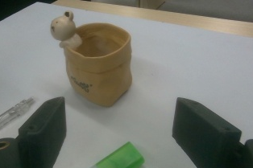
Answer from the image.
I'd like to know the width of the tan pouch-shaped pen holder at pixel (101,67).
Looks like 7.4 centimeters.
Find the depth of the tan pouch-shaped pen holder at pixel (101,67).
Maybe 17.4 centimeters.
